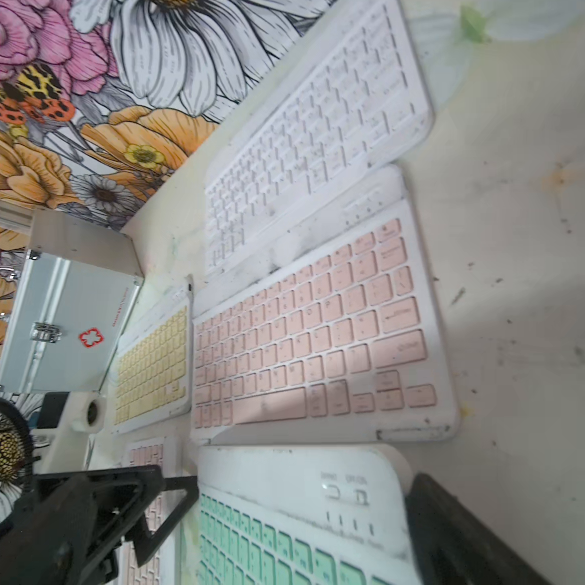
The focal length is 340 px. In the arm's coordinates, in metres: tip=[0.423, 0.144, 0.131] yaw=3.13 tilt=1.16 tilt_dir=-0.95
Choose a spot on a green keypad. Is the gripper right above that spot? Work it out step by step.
Green keypad: at (248, 552)
Spot straight below the gripper: (444, 472)
Error right in the picture: about -0.122 m
Error up in the picture: about -0.051 m
Picture right, in the arm's axes = (cos(yaw), sin(yaw)) = (cos(3.13), sin(3.13)) = (-1.000, 0.012)
Picture up, in the arm's axes = (-sin(yaw), cos(yaw)) = (-0.012, -1.000)
Move = error right * picture right + error up * picture up = -0.122 * (-1.000, 0.012) + (-0.051) * (-0.012, -1.000) = (0.123, 0.050) m
Target = tip + move = (0.423, 0.144) + (0.123, 0.050) = (0.546, 0.194) m
Length of the move = sqrt(0.123^2 + 0.050^2) = 0.133 m
Lined up (within 0.02 m)? 0.133 >= 0.02, so no
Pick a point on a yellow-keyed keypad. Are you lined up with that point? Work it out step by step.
Yellow-keyed keypad: at (155, 361)
Spot straight below the gripper: (444, 472)
Error right in the picture: about -0.340 m
Error up in the picture: about 0.100 m
Picture right, in the arm's axes = (cos(yaw), sin(yaw)) = (cos(3.13), sin(3.13)) = (-1.000, 0.012)
Picture up, in the arm's axes = (-sin(yaw), cos(yaw)) = (-0.012, -1.000)
Move = error right * picture right + error up * picture up = -0.340 * (-1.000, 0.012) + 0.100 * (-0.012, -1.000) = (0.339, -0.104) m
Target = tip + move = (0.423, 0.144) + (0.339, -0.104) = (0.762, 0.040) m
Length of the move = sqrt(0.339^2 + (-0.104)^2) = 0.355 m
Lined up (within 0.02 m)? 0.355 >= 0.02, so no
